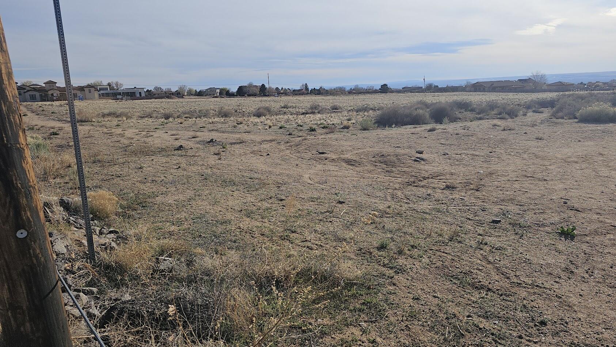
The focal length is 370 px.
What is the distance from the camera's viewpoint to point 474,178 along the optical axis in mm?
10055

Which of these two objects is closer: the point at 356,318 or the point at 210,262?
the point at 356,318

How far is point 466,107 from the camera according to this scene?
1320 inches

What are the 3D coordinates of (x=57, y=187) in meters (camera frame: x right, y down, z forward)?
(-6.05, 0.34, 8.90)

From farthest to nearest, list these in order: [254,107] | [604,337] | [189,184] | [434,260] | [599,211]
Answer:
[254,107] > [189,184] > [599,211] > [434,260] > [604,337]

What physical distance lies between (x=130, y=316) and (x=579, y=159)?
13442 millimetres

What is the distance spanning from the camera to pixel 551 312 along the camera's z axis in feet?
13.3

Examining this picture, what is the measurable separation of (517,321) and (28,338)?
14.0 ft

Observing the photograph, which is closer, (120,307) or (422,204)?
(120,307)

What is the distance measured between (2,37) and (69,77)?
2.76 metres

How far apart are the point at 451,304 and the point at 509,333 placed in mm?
659

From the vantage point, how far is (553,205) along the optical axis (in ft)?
25.1

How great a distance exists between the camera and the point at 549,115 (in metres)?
25.7

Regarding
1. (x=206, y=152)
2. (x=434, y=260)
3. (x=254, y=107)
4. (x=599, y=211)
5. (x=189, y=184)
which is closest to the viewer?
(x=434, y=260)

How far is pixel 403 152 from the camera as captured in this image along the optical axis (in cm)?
1360

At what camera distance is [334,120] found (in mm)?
28297

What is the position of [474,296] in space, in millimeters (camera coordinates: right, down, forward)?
(1976, 1467, 4391)

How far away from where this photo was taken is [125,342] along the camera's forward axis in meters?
3.36

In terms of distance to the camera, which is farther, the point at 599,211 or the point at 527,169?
the point at 527,169

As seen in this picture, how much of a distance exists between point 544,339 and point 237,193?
6.68 metres

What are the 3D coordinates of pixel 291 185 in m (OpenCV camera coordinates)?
(-0.43, 0.30, 9.62)

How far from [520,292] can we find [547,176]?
22.6 feet

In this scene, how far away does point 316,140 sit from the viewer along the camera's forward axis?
56.4ft
